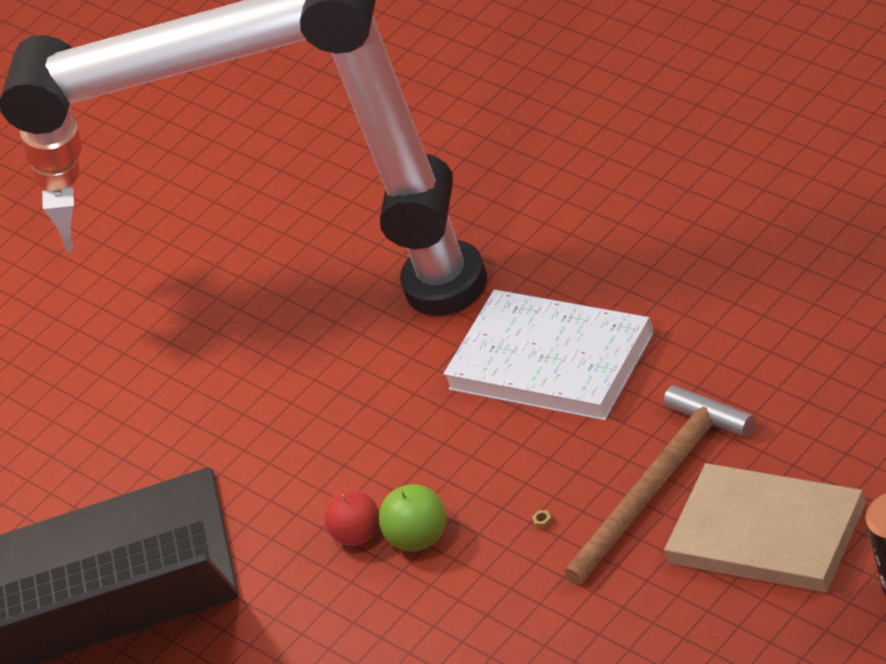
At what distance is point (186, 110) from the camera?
426.7cm

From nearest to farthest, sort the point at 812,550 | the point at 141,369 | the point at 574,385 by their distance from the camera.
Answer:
the point at 812,550
the point at 574,385
the point at 141,369

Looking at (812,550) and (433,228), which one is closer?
(812,550)

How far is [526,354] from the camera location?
3.75 meters

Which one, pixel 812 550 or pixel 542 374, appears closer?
pixel 812 550

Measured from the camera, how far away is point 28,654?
3.59 meters

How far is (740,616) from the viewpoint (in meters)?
3.43

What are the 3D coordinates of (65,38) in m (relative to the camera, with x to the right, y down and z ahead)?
(-0.528, -0.411, 4.444)

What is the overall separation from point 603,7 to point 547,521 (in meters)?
0.90

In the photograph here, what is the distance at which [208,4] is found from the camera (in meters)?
4.42

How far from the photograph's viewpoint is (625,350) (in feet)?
12.18

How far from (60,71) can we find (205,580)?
0.62 meters

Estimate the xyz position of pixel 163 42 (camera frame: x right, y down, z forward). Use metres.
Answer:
(-0.318, -0.330, 3.626)

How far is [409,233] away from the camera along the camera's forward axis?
3781 millimetres

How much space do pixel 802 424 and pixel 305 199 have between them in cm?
80.3

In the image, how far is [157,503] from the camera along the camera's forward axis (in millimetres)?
3751

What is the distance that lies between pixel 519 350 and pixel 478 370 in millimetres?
54
